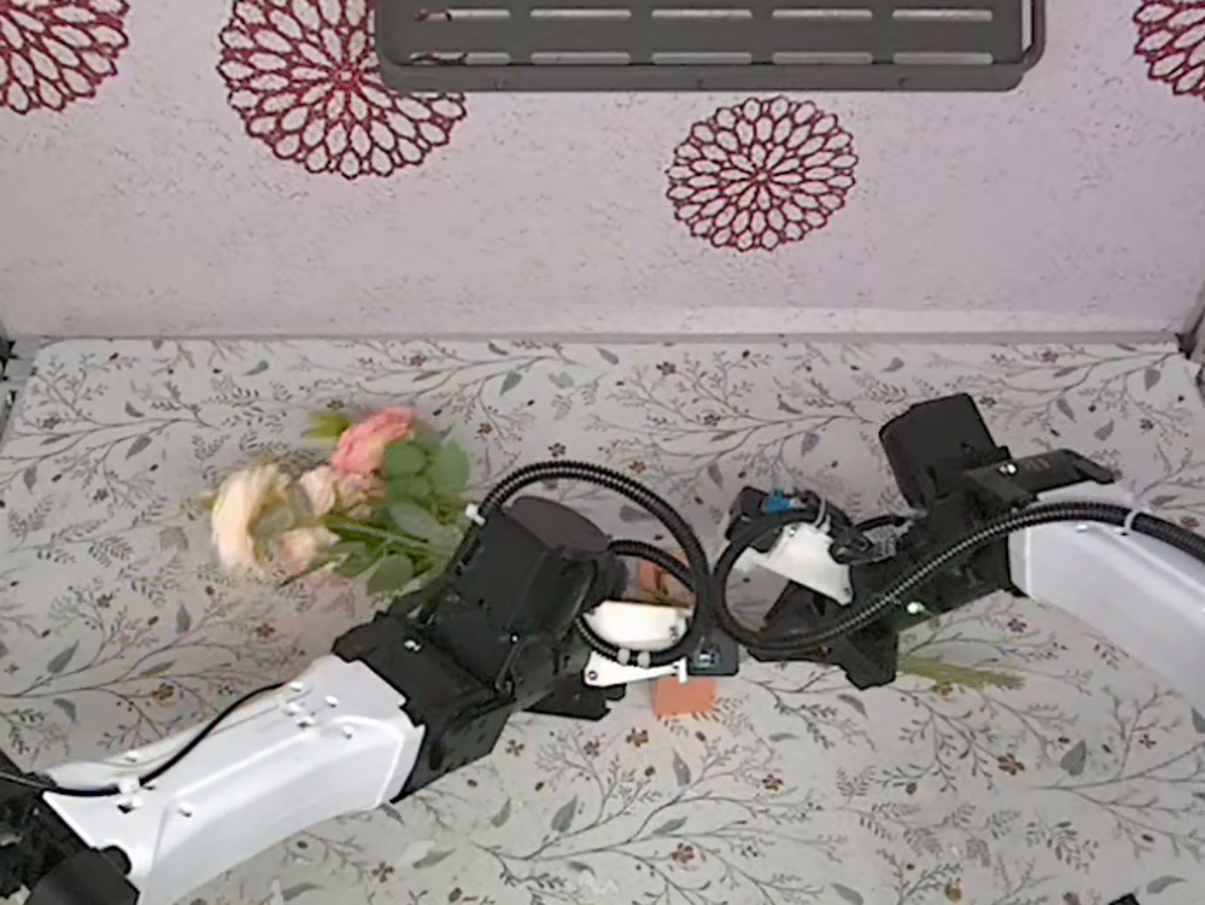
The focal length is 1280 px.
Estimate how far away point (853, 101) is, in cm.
109.1
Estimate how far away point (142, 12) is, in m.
1.016
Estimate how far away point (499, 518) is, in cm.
66.3
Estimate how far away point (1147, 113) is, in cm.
109.9
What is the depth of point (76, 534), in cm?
110.3
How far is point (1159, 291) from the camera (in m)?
1.243
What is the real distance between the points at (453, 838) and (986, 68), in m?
0.688
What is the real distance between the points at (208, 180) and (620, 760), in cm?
61.5
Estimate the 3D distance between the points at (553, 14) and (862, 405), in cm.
47.4
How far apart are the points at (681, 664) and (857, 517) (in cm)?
17.5
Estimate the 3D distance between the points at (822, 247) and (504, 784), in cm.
59.0
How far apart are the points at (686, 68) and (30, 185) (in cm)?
59.2
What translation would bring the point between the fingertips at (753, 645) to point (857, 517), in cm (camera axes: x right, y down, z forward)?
5.4, -9.5, -8.3
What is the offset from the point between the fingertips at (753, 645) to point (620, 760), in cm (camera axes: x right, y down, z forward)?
-9.2, 9.3, 4.7
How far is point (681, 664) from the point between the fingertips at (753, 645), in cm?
18.9
